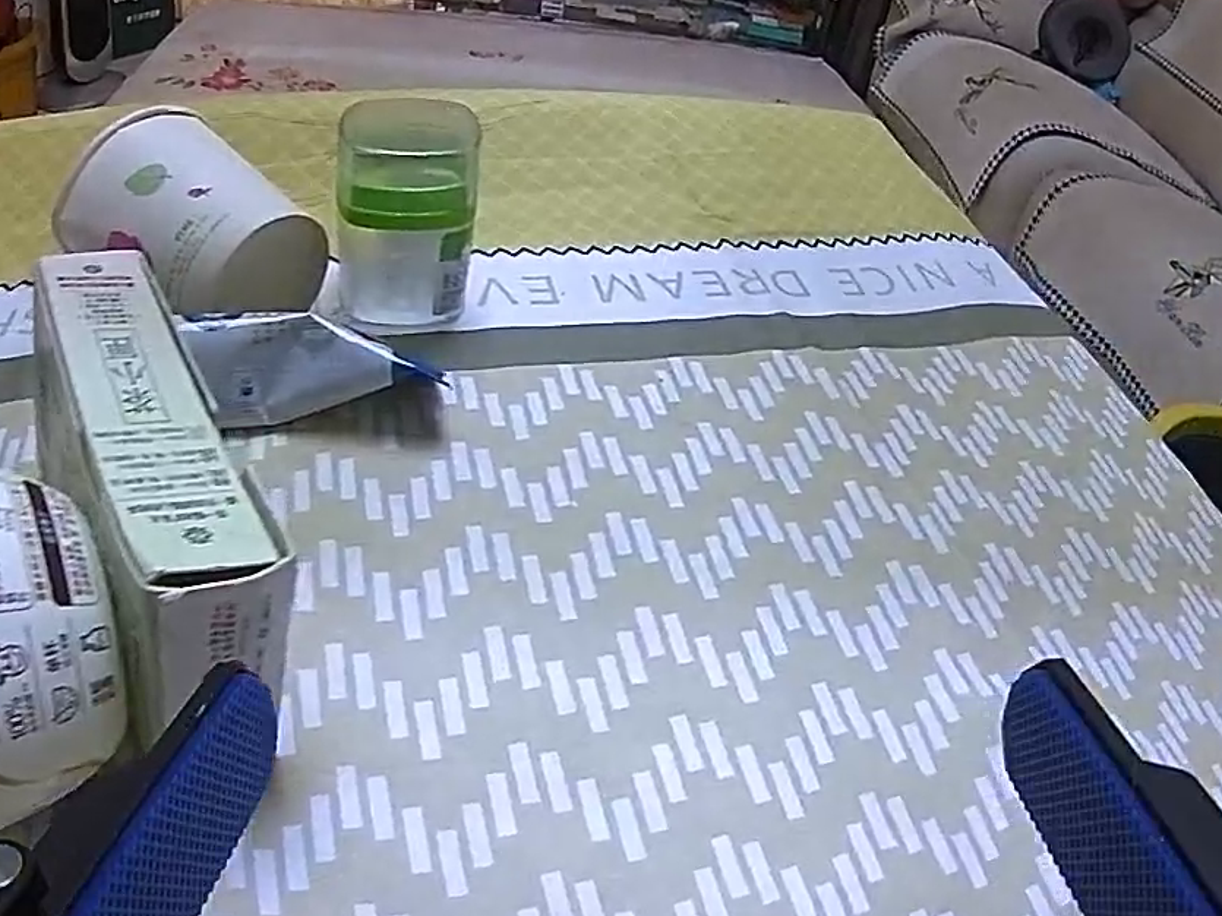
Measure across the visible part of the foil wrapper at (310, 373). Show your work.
True span ≈ 3.1 cm
Edges: (307, 312), (313, 413)
Span in the image = √((313 − 307)² + (413 − 312)²) = 101 px
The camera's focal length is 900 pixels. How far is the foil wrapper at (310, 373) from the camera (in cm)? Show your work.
Distance = focal length × true span ÷ span in the image = 900 × 3.1 ÷ 101 = 27.6 cm
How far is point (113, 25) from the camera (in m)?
2.056
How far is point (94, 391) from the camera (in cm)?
16.8
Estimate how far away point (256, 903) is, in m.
0.164
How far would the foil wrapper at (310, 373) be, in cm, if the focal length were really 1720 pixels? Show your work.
Distance = focal length × true span ÷ span in the image = 1720 × 3.1 ÷ 101 = 52.8 cm
